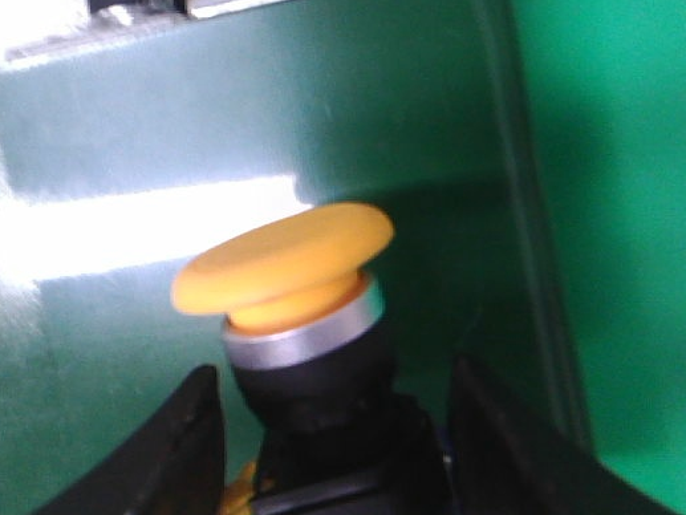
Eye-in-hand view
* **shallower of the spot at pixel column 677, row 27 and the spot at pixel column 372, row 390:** spot at pixel column 372, row 390
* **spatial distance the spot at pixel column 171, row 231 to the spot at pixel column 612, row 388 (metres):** 0.16
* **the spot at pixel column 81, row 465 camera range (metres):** 0.18
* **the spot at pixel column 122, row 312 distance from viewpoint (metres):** 0.17
